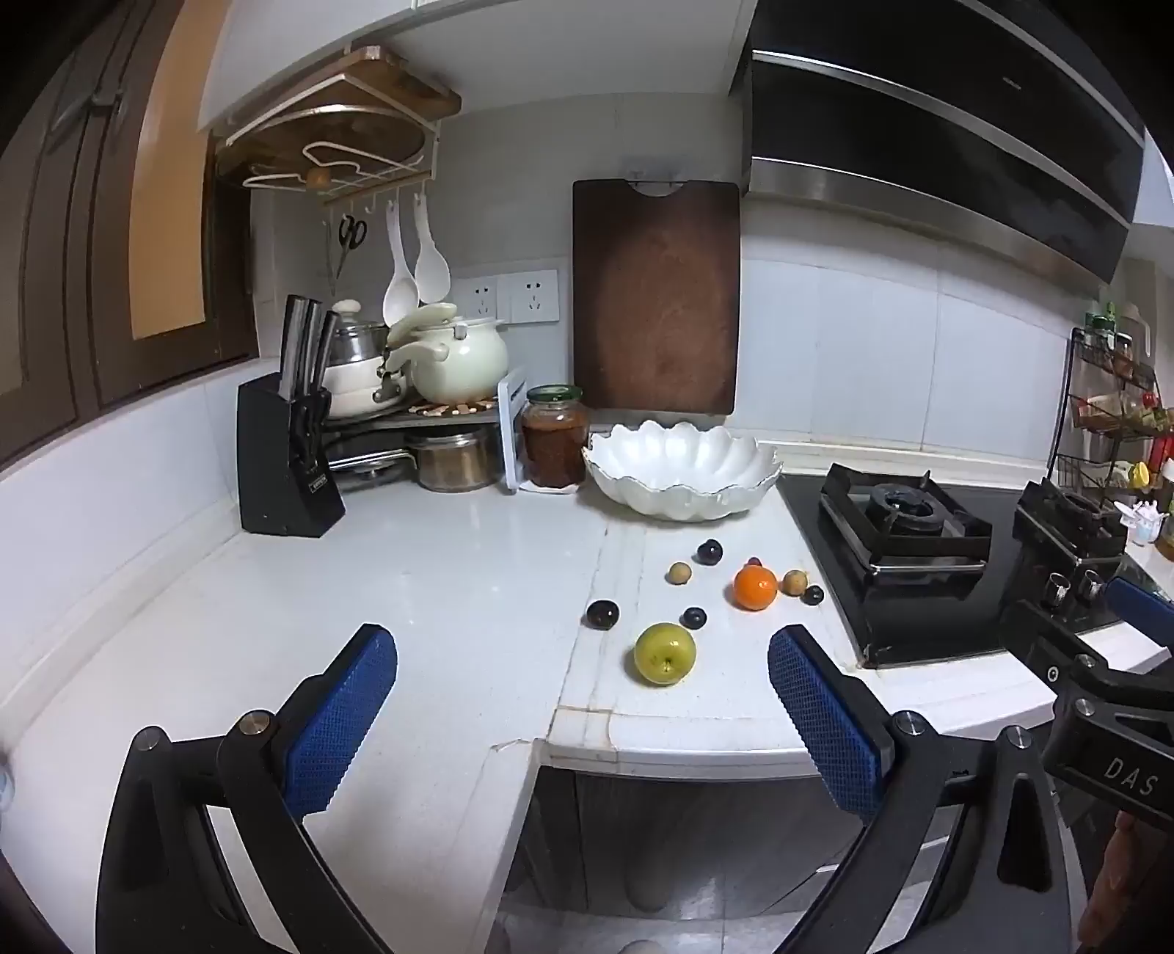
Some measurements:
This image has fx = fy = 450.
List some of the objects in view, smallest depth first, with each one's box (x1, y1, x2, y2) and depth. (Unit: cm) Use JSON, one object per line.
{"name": "green apple", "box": [632, 623, 696, 685], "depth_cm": 31.7}
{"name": "dark purple grape", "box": [586, 600, 619, 630], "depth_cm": 38.9}
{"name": "orange fruit", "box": [733, 564, 778, 611], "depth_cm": 39.7}
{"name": "dark purple grape", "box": [696, 539, 723, 566], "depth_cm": 47.8}
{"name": "black knife block", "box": [236, 373, 345, 538], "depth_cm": 52.0}
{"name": "white spoon", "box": [414, 190, 451, 303], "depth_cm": 62.4}
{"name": "glass jar", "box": [522, 385, 588, 488], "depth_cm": 63.6}
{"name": "white spoon", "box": [382, 200, 419, 327], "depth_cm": 63.6}
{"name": "brown wooden cutting board", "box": [572, 180, 740, 414], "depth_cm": 64.2}
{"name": "stainless steel saucepan", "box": [331, 426, 503, 492], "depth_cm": 65.8}
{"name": "white scalloped bowl", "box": [583, 421, 781, 522], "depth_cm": 71.2}

